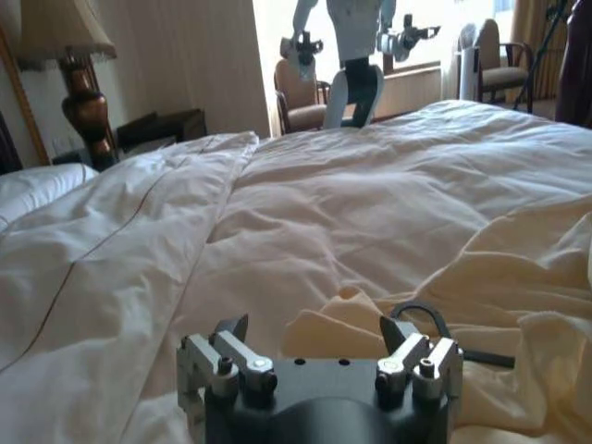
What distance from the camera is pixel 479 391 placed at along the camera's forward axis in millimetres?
263

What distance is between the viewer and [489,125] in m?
0.962

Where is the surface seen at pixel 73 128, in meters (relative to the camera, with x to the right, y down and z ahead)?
(-1.239, -0.399, 1.630)

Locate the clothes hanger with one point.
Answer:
(439, 321)

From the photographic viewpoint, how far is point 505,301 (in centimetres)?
36.9

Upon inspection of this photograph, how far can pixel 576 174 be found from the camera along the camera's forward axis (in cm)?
58.8

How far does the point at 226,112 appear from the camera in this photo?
306.8 centimetres

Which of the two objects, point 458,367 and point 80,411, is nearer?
point 458,367

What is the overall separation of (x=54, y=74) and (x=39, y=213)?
54.41 inches

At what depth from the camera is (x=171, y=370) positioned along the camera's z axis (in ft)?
1.269

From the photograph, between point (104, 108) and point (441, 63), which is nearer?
point (104, 108)

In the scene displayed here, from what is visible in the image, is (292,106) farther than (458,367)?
Yes

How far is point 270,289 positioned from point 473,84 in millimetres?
3443

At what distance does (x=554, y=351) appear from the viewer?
27.2 centimetres

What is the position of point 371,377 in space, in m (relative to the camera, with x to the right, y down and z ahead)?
(0.030, 0.048, 0.126)

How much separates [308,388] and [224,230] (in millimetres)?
559

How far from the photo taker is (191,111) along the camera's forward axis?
2.978m
